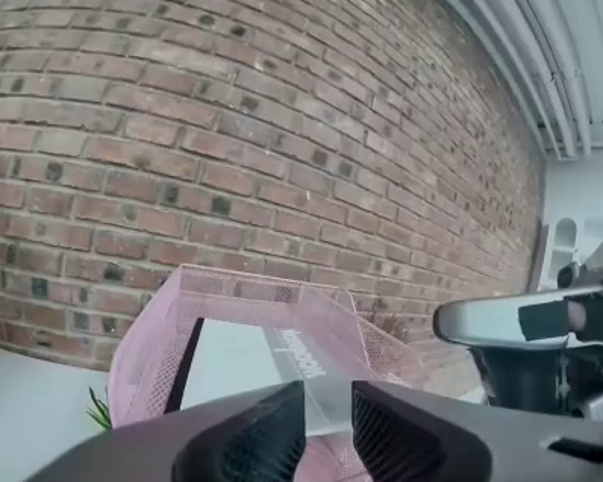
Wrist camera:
Of the surface at (x=393, y=94) and the surface at (x=206, y=243), the one nearer the lens is the surface at (x=206, y=243).
The distance from the camera to the surface at (x=452, y=259) is 32.7in.
The distance between the lens and the surface at (x=167, y=147) is 16.5in.
Along the camera's viewing axis, the surface at (x=449, y=170) is 30.5in out.
The range from the camera to the surface at (x=408, y=326) is 29.5in.
